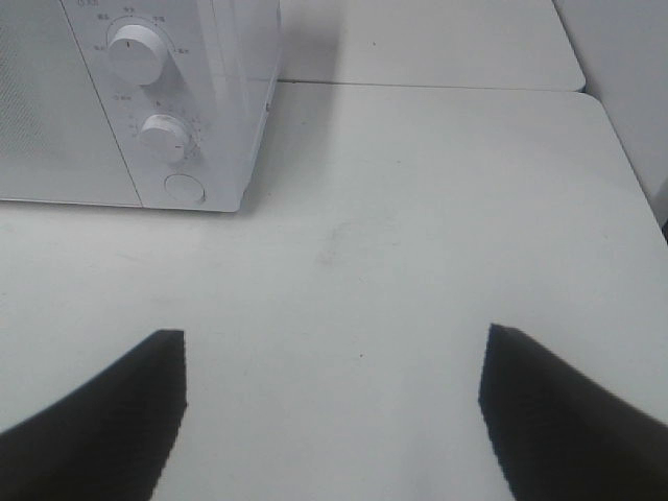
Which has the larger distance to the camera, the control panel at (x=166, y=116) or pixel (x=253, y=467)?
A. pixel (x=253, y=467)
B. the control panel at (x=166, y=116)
B
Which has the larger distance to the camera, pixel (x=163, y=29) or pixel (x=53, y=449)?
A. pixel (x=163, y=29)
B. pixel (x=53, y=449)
A
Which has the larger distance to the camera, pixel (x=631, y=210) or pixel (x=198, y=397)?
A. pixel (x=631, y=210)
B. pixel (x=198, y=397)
A
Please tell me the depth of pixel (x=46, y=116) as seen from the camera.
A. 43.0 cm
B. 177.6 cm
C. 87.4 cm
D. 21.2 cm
A
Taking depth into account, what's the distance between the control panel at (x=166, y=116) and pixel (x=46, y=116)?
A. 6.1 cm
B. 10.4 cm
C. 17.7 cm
B
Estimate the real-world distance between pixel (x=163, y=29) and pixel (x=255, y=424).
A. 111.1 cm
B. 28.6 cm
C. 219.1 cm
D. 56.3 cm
B
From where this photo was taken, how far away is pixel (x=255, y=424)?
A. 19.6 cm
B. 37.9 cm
B
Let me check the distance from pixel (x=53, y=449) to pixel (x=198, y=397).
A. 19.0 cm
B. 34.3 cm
B
